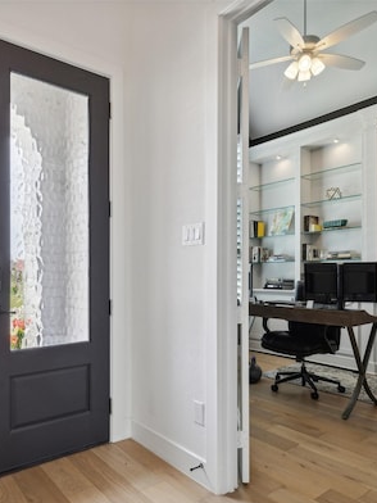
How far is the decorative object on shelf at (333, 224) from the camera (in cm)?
461.3
